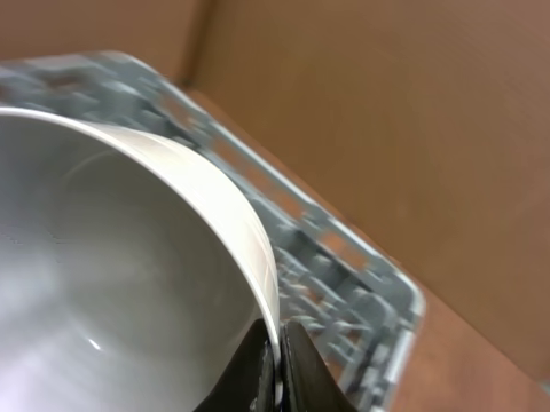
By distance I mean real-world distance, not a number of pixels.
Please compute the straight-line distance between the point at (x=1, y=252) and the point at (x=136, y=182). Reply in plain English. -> Around 5.1 cm.
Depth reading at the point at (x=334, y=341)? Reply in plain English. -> 40.8 cm, roughly.
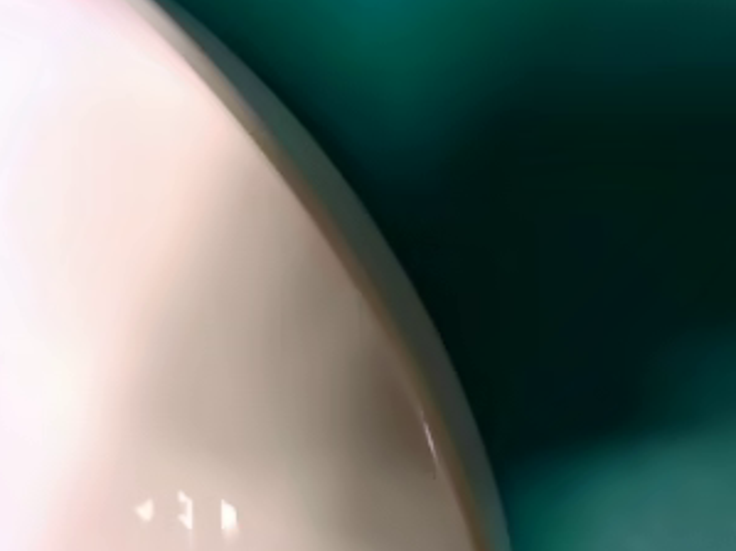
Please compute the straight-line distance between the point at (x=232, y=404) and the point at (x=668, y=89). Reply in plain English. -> Around 7.0 cm.
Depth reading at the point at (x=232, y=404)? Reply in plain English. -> 11.3 cm, roughly.
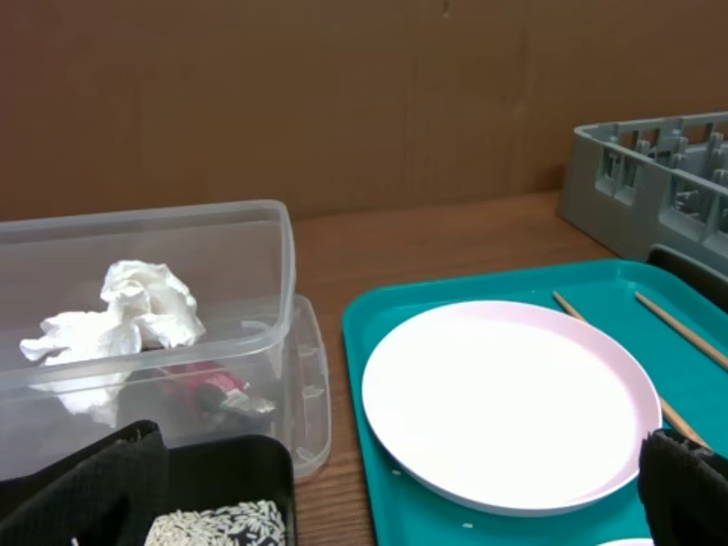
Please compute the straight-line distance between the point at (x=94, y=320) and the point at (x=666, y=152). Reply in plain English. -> Around 64.2 cm.
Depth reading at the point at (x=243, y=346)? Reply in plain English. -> 23.3 cm, roughly.
